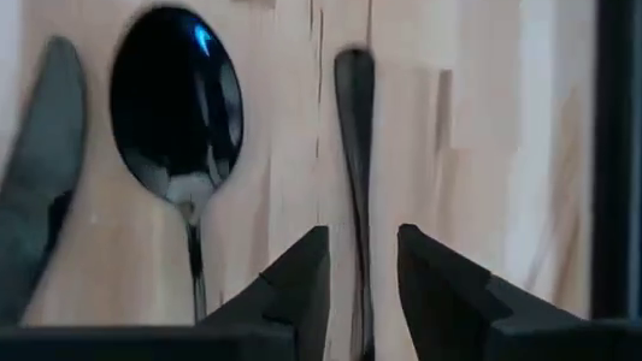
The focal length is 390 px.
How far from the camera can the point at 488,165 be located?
0.192 metres

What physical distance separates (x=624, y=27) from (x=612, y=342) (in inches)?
9.34

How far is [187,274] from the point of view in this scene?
14.6 centimetres

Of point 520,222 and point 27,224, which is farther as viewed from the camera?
point 520,222

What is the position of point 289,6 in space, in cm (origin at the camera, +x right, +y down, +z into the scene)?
(-1.3, -7.1, 15.8)

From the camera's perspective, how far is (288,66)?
0.159m

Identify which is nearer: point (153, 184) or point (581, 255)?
point (153, 184)

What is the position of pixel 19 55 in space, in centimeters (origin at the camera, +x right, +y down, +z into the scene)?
(-10.1, -4.2, 12.9)

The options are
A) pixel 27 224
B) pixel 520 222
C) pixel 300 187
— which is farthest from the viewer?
pixel 520 222

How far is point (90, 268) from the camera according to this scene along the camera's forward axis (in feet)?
0.450

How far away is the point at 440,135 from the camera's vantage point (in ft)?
0.598

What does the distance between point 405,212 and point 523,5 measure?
0.410 feet

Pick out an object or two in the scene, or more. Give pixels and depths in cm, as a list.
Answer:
- dark knife (25, 190): 12.5 cm
- spoon (174, 108): 13.2 cm

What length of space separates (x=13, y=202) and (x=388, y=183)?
0.456 ft

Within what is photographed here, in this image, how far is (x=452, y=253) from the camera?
0.082 metres

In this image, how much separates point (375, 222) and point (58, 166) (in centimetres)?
12.2

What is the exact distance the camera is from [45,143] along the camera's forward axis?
0.413 feet

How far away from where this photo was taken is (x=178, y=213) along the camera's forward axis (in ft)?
0.468
